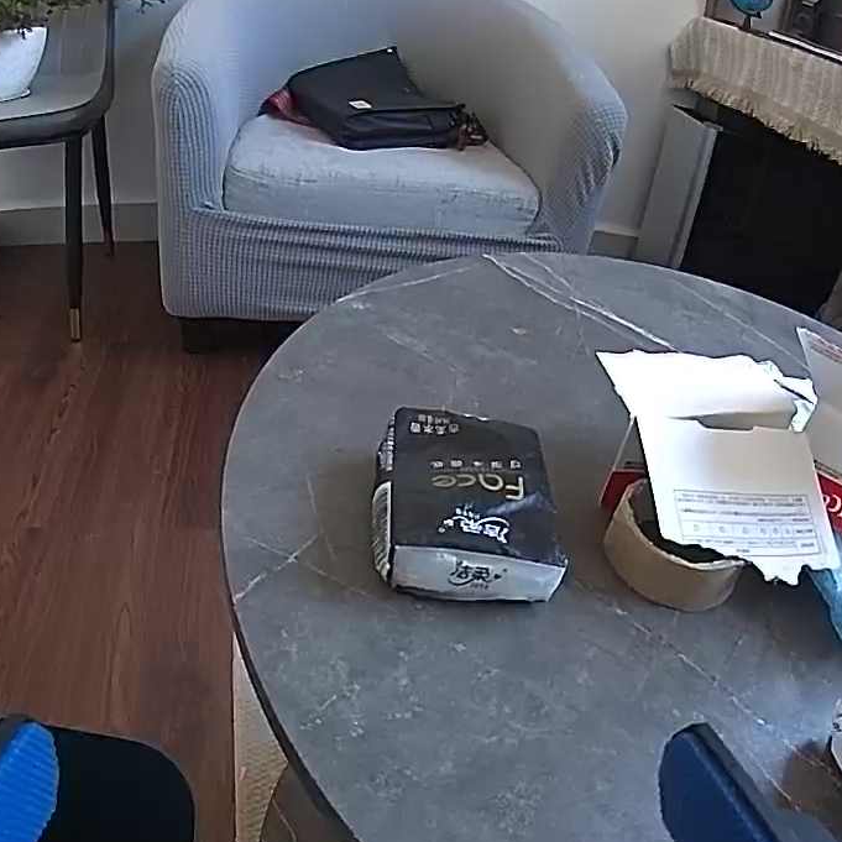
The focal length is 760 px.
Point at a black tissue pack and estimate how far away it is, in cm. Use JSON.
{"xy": [464, 514], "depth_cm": 22.9}
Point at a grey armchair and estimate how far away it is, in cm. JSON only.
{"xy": [271, 219], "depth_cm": 105.7}
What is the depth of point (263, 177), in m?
1.026
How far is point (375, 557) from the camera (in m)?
0.246
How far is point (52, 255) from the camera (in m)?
1.598
